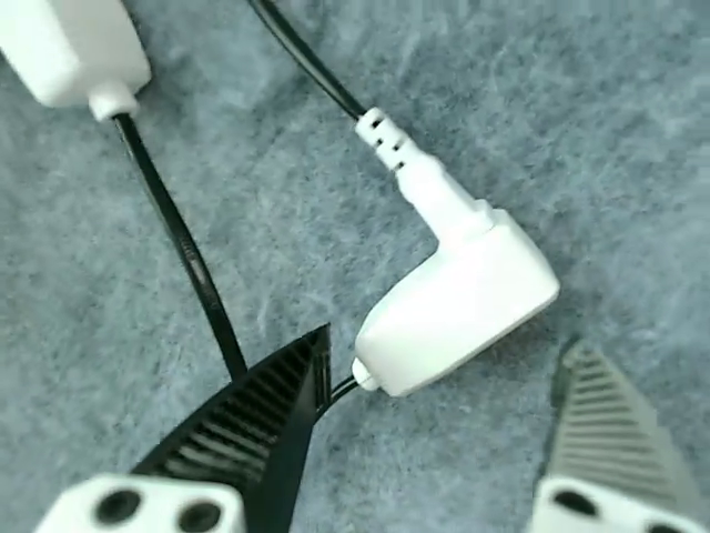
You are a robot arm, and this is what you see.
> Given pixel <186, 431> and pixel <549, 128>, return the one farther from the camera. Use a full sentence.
Between pixel <186, 431> and pixel <549, 128>, the object deeper in the scene is pixel <549, 128>.
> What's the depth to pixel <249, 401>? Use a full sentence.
From where the picture was taken, pixel <249, 401> is about 10.1 centimeters away.
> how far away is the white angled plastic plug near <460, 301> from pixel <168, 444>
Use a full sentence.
distance from pixel <168, 444> to the white angled plastic plug near <460, 301> is roughly 6.7 centimeters
